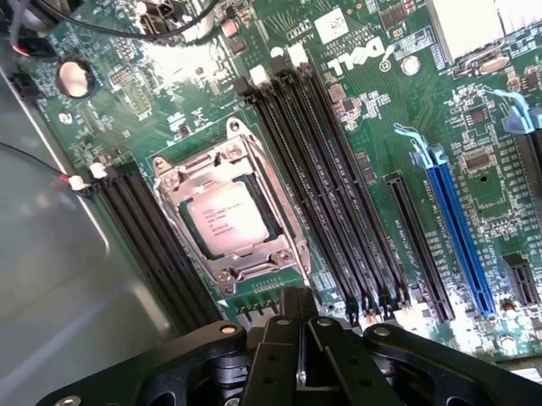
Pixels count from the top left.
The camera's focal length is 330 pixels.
Input: Give me the depth of the motherboard near (x=364, y=110). [millimeters]
Output: About 169 mm.
Input: Looking at this photo, is the surface at (x=26, y=149) or the surface at (x=446, y=208) farther from where the picture was taken?
Output: The surface at (x=26, y=149).
Input: Is the separation between the cpu near (x=222, y=218) and the camera under 100 mm?
Output: No.
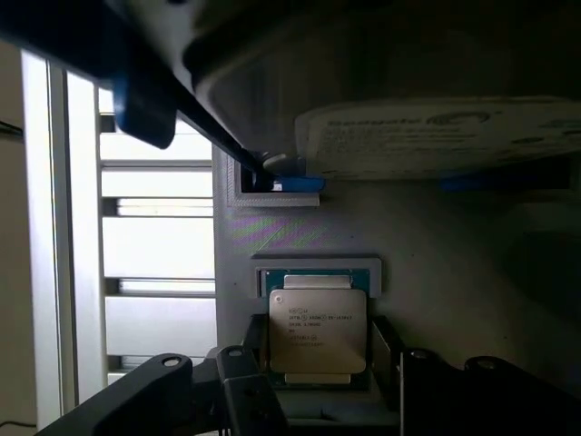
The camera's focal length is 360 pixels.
Input: Give me the depth of the cpu near (x=318, y=325). [millimeters]
Output: About 148 mm.
Input: Looking at this photo, is the surface at (x=571, y=206) or the surface at (x=137, y=72) farther from where the picture was taken?
Output: The surface at (x=571, y=206).
Input: Is the separation between the surface at (x=54, y=201) and the camera under 300 mm?
Output: Yes.
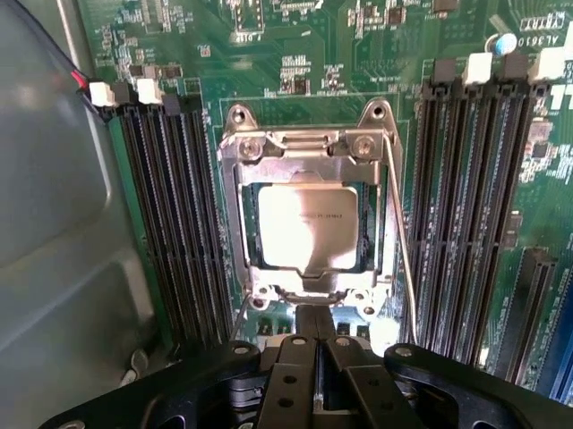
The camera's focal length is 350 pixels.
Input: Give me the depth of the cpu near (x=304, y=228). [millimeters]
Output: About 155 mm.
Input: Looking at this photo, is the surface at (x=235, y=277) or the green board near (x=295, y=46) farther from where the picture was taken?
Output: The surface at (x=235, y=277).
Input: Is the separation between the surface at (x=140, y=246) and the camera under 400 mm?
Output: Yes.
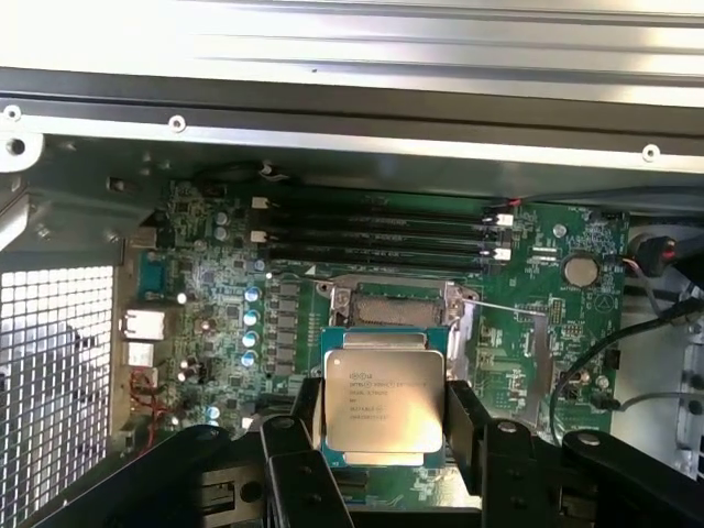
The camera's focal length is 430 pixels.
Input: Give me the depth of the cpu near (x=384, y=403). [millimeters]
Output: About 142 mm.
Input: Looking at this photo, is the surface at (x=343, y=58) or the surface at (x=281, y=212) farther from where the picture was taken?
Output: The surface at (x=281, y=212).
Input: Is the separation between the socket near (x=393, y=308) and the camera under 140 mm?
Output: No.
